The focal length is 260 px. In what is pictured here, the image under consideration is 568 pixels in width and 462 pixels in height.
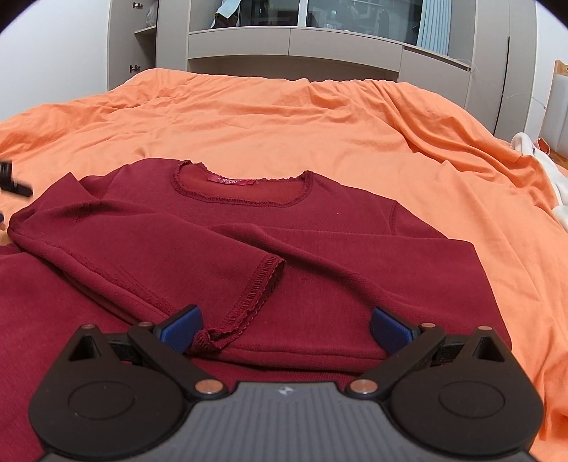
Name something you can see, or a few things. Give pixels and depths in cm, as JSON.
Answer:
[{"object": "orange bedspread", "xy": [284, 121], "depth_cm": 59.2}, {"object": "dark red shirt", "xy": [337, 256], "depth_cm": 19.1}]

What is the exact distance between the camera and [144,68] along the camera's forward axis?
5.100ft

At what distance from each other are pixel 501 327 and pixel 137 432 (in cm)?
20.9

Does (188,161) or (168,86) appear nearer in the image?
(188,161)

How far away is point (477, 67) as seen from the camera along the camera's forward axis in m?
1.04

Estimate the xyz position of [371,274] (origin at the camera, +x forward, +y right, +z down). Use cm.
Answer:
(17.7, 5.9, 2.0)

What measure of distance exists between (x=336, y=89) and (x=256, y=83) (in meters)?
0.32

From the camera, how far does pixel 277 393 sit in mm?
54

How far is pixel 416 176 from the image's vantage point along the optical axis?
380 mm

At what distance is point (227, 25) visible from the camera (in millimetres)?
1370

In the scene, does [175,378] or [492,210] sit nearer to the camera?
[175,378]

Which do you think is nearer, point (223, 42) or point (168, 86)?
point (168, 86)

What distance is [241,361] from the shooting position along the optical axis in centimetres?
12.2

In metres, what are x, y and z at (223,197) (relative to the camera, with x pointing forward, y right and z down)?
(0.260, -0.064, -0.050)

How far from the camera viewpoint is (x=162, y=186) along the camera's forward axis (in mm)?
270

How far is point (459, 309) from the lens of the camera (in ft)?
0.51

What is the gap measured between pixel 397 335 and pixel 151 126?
2.413ft

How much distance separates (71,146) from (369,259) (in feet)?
2.16
